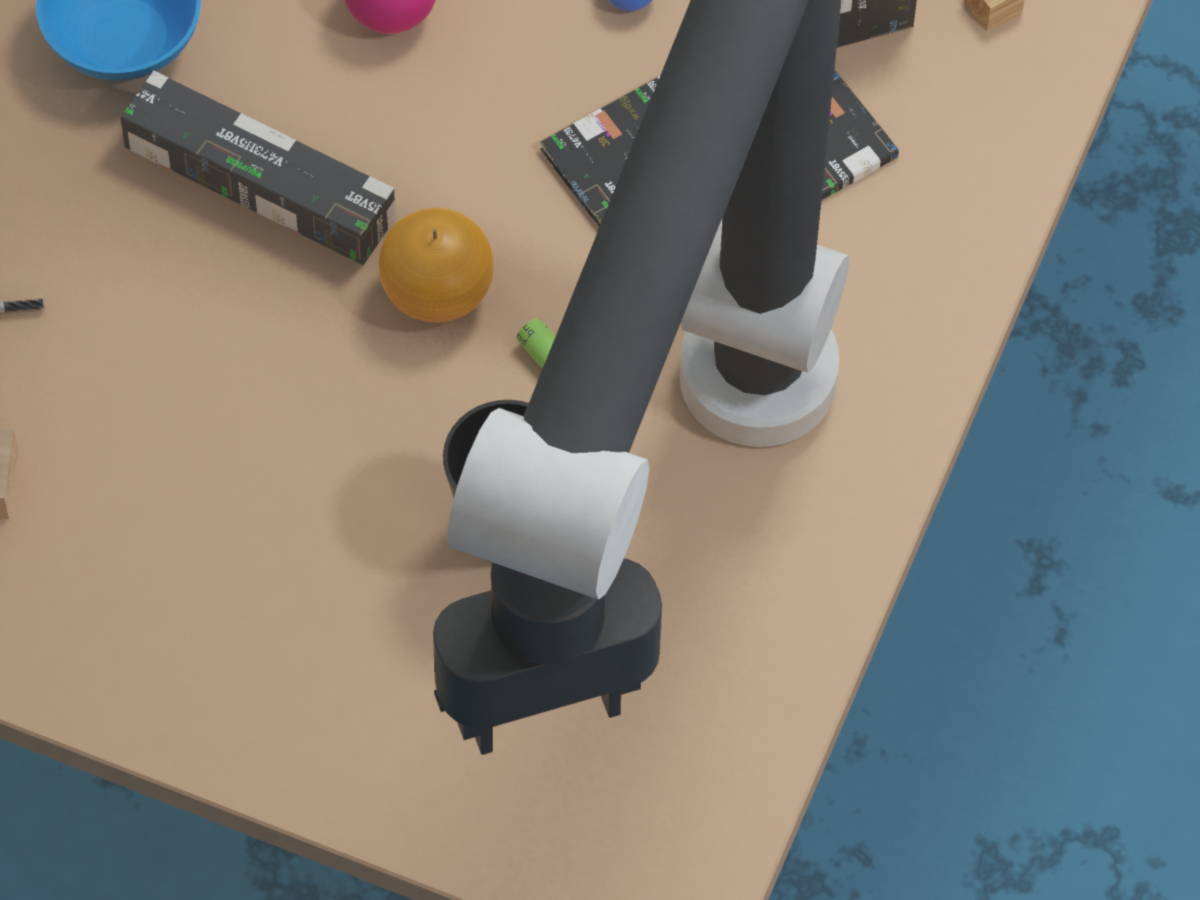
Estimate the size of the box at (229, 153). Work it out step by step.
True size ≈ 19.5 cm
Opposite edges: (130, 104), (386, 230)
Size in pixels = √((386 - 130)² + (230 - 104)²) = 285 px
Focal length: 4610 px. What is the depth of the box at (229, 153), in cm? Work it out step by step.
Depth = focal length × true size / size in pixels = 4610 × 19.5 / 285 = 315.4 cm
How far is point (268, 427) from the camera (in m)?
3.053
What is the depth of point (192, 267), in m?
3.111
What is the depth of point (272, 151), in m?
3.107
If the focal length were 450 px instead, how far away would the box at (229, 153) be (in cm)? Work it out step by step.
Depth = focal length × true size / size in pixels = 450 × 19.5 / 285 = 30.8 cm
